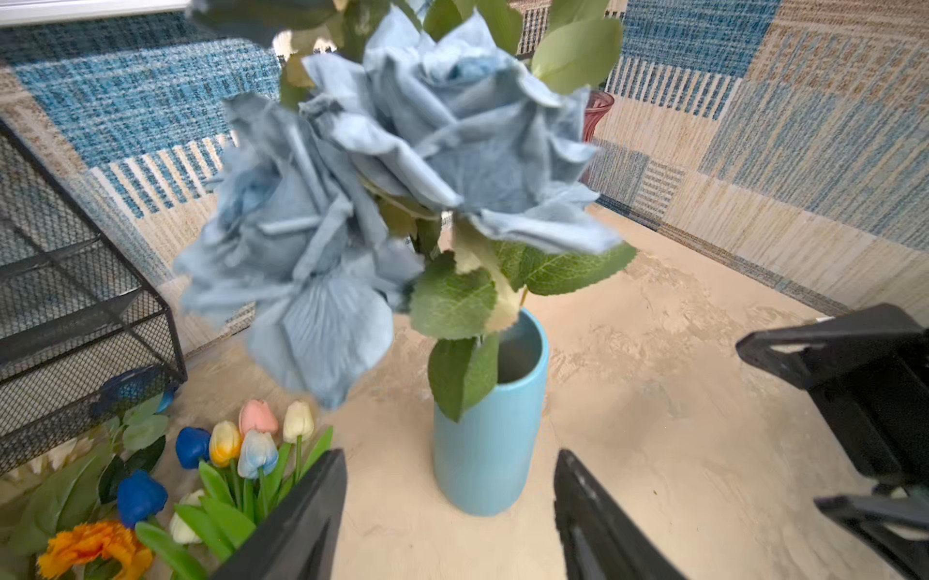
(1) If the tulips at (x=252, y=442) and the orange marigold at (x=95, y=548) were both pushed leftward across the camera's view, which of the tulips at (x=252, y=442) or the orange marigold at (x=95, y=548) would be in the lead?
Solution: the orange marigold
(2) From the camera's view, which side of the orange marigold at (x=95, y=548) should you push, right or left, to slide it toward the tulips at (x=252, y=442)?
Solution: left
